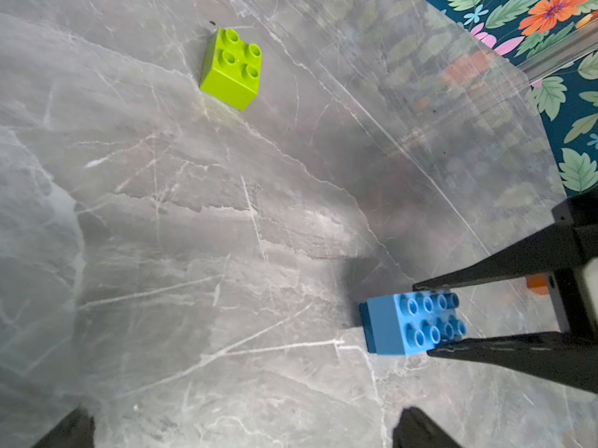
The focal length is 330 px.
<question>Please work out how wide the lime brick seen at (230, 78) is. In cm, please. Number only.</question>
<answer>4</answer>
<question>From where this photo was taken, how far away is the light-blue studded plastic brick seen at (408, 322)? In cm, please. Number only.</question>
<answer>19</answer>
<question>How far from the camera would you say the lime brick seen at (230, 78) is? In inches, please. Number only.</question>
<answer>8</answer>
